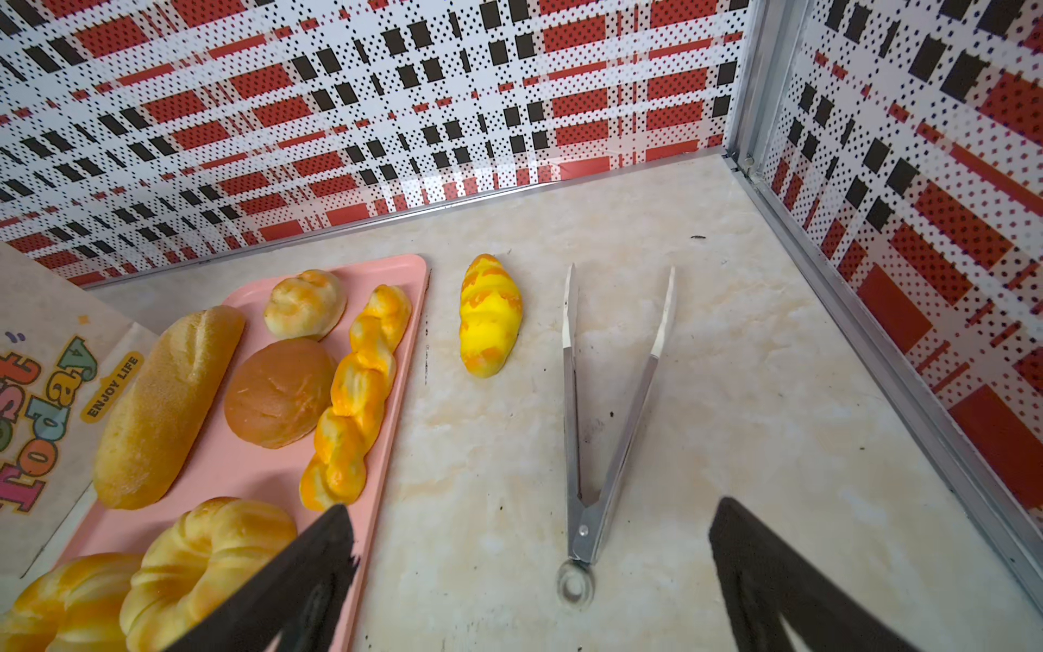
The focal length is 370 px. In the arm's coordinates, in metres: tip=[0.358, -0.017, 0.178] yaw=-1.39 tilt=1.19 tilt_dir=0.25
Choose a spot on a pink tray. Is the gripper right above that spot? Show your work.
Pink tray: pixel (230, 467)
Where the gripper would land: (577, 602)
Offset right in the image ≈ -0.294 m
Offset up in the image ≈ 0.098 m
Image right, in the arm's axes = (cos(yaw), sin(yaw)) = (cos(-1.39), sin(-1.39)) = (0.180, -0.984)
Image up, in the arm's axes = (-sin(yaw), cos(yaw)) = (0.984, 0.180)
Move = offset right * image right + offset up * image up = -0.294 * (0.180, -0.984) + 0.098 * (0.984, 0.180) = (0.044, 0.307) m
New position = tip + move = (0.358, -0.017) + (0.044, 0.307) = (0.402, 0.290) m
Length of the move = sqrt(0.044^2 + 0.307^2) = 0.310 m
Lined up (within 0.02 m)? 0.310 >= 0.02, so no
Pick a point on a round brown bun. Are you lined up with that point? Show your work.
Round brown bun: pixel (277, 399)
Where the gripper would land: (577, 602)
Offset right in the image ≈ -0.228 m
Offset up in the image ≈ 0.128 m
Image right, in the arm's axes = (cos(yaw), sin(yaw)) = (cos(-1.39), sin(-1.39)) = (0.180, -0.984)
Image up, in the arm's axes = (-sin(yaw), cos(yaw)) = (0.984, 0.180)
Move = offset right * image right + offset up * image up = -0.228 * (0.180, -0.984) + 0.128 * (0.984, 0.180) = (0.085, 0.247) m
New position = tip + move = (0.358, -0.017) + (0.085, 0.247) = (0.443, 0.230) m
Length of the move = sqrt(0.085^2 + 0.247^2) = 0.261 m
Lined up (within 0.02 m)? 0.261 >= 0.02, so no
